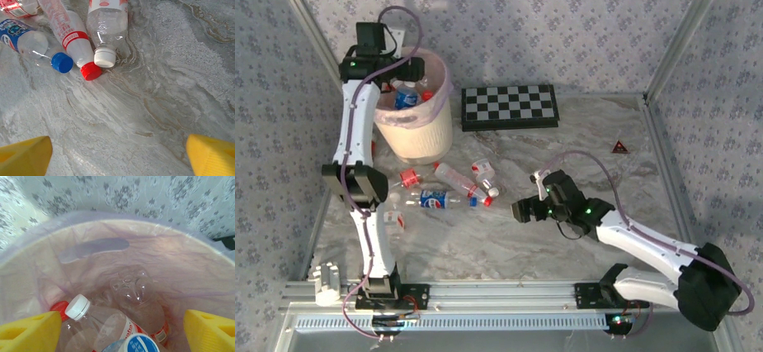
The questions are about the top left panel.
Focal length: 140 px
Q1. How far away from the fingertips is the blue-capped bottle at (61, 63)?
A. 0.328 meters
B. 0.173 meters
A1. B

